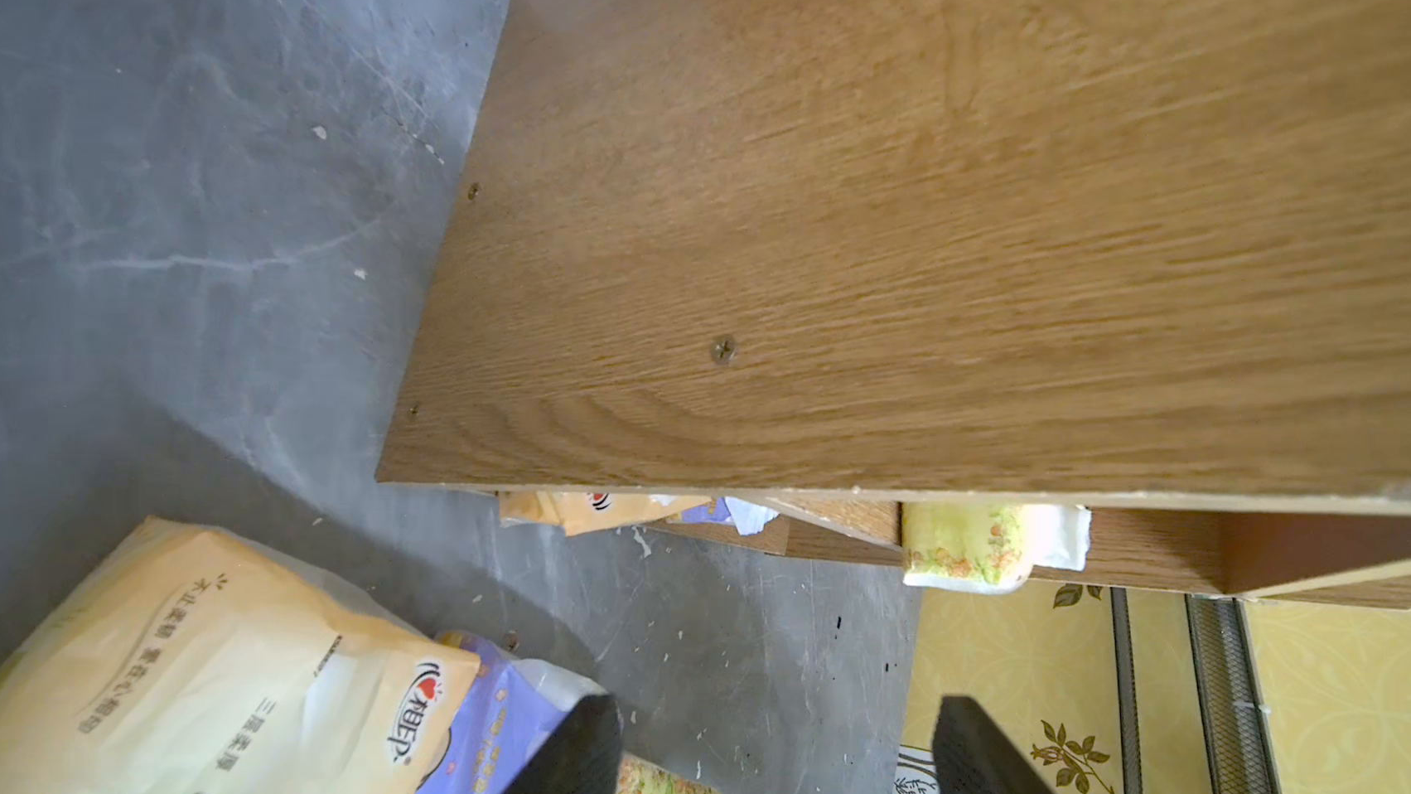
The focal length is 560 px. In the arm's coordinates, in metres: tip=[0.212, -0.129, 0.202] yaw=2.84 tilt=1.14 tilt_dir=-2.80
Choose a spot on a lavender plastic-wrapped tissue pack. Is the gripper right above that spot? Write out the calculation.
Lavender plastic-wrapped tissue pack: at (524, 694)
Spot straight below the gripper: (344, 622)
Error right in the image ≈ 0.063 m
Error up in the image ≈ -0.039 m
Image right, in the arm's axes = (cos(yaw), sin(yaw)) = (cos(2.84), sin(2.84)) = (-0.955, 0.297)
Image up, in the arm's axes = (-sin(yaw), cos(yaw)) = (-0.297, -0.955)
Move = error right · image right + error up · image up = 0.063 · (-0.955, 0.297) + (-0.039) · (-0.297, -0.955) = (-0.049, 0.056) m
New position = tip + move = (0.212, -0.129) + (-0.049, 0.056) = (0.163, -0.073) m
Length of the move = √((-0.049)² + 0.056²) = 0.074 m
Lined up (within 0.02 m)? 0.074 ≥ 0.02, so no
